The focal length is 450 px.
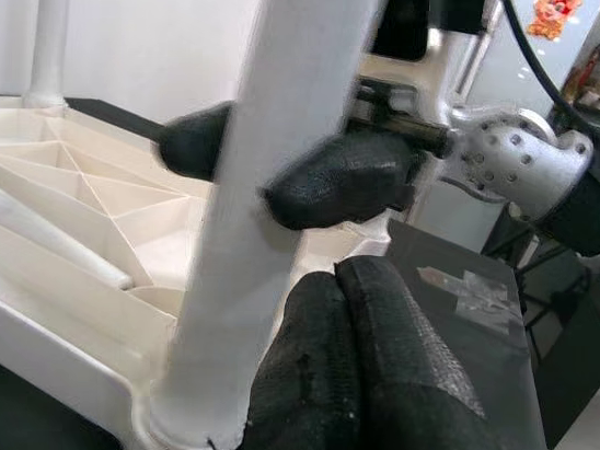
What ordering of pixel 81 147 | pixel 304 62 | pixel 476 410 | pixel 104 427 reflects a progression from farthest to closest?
pixel 81 147 > pixel 104 427 > pixel 304 62 > pixel 476 410

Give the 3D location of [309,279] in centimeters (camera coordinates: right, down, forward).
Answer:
(0.2, 1.1, 8.8)

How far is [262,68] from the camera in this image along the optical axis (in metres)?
0.133

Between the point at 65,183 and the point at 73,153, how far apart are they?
90 millimetres

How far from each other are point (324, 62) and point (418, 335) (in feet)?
0.295

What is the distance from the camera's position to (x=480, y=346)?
1.318 feet

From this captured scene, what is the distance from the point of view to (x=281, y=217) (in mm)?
117

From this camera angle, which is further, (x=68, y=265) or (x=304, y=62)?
(x=68, y=265)

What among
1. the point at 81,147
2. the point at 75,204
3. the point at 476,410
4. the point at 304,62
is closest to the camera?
the point at 476,410

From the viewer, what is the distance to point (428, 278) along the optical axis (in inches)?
20.35

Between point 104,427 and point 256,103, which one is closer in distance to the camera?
point 256,103

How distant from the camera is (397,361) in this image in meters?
0.061

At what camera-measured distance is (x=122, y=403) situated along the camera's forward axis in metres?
0.192

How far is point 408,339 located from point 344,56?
9.4 cm

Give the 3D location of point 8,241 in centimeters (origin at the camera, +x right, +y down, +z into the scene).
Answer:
(-14.7, 0.8, 22.8)

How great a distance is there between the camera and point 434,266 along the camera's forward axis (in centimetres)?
56.2

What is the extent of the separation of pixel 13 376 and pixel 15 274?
5.1cm

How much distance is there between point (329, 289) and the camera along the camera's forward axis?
8.1 centimetres

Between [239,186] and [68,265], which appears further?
[68,265]

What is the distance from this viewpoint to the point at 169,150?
0.147m

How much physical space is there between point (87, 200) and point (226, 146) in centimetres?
25.2

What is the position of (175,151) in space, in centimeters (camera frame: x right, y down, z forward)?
(-4.0, -2.4, 14.6)

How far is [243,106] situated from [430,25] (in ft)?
0.286
